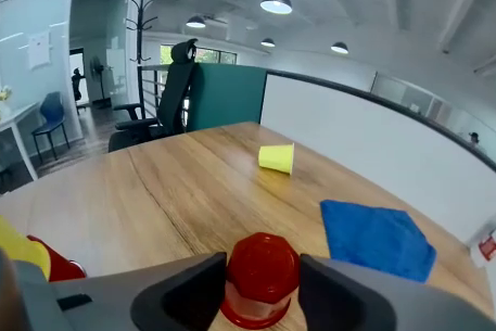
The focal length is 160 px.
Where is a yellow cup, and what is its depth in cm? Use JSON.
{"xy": [277, 157], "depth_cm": 35.4}
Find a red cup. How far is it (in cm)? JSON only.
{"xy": [263, 269], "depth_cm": 9.2}
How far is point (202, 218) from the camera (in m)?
0.242
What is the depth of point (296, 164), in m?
0.434
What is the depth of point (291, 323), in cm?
14.4
